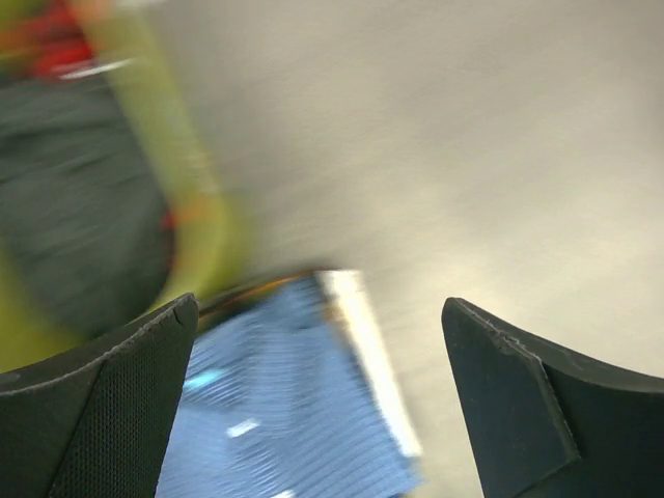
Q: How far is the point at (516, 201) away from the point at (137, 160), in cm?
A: Approximately 39.8 centimeters
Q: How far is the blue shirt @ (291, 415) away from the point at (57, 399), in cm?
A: Approximately 32.9 centimeters
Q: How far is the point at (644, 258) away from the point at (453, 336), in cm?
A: Approximately 38.3 centimeters
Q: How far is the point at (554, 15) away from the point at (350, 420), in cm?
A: Approximately 45.8 centimeters
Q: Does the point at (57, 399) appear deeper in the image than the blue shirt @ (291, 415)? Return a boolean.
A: False
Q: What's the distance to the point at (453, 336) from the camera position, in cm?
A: Approximately 13.7 centimeters
